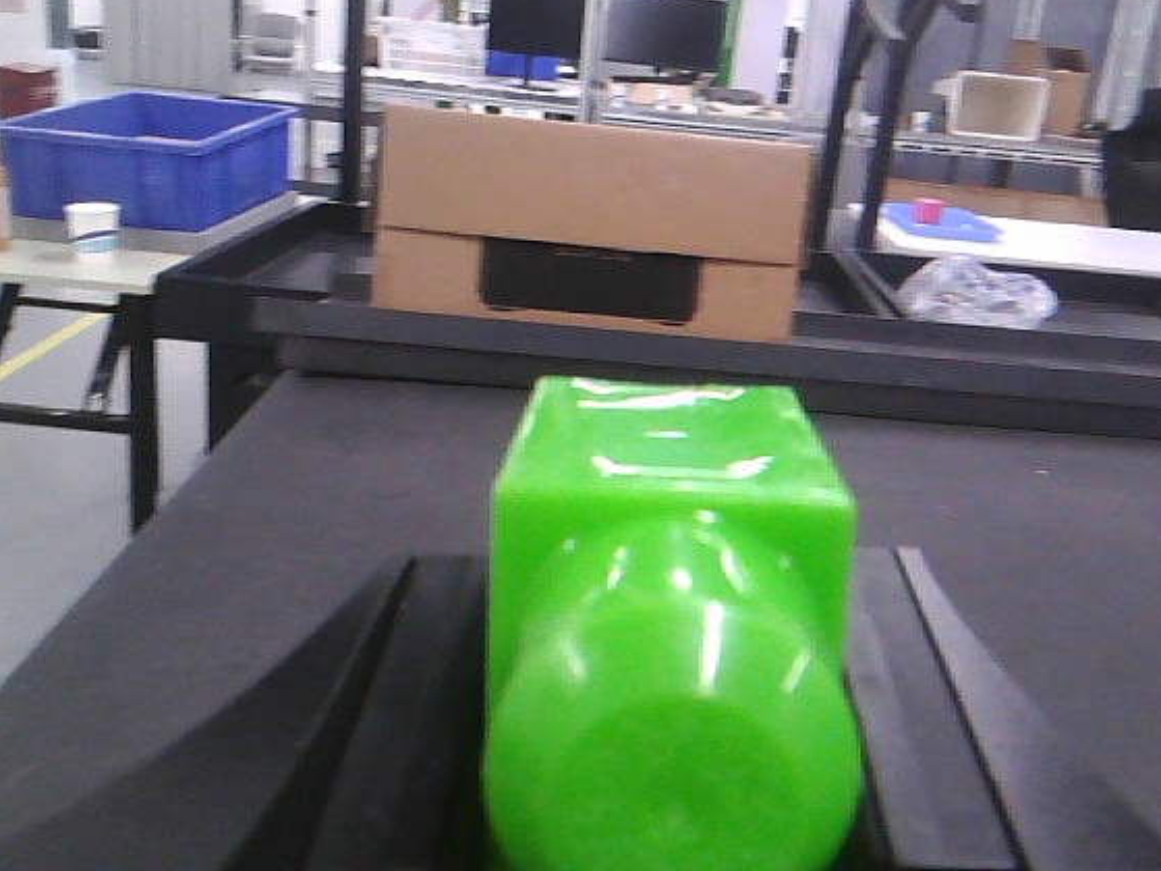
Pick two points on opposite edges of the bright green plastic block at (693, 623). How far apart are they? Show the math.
Physical size ≈ 3.1 cm
Edges: (488, 623), (846, 623)
Size in pixels = 846 − 488 = 358 px
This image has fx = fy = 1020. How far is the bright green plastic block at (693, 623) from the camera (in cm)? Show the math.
Distance = focal length × physical size / size in pixels = 1020 × 3.1 / 358 = 8.8 cm
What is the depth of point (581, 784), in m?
0.075
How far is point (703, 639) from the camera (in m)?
0.077
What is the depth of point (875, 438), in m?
1.058
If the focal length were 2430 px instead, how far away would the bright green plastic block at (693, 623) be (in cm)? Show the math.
Distance = focal length × physical size / size in pixels = 2430 × 3.1 / 358 = 21.0 cm
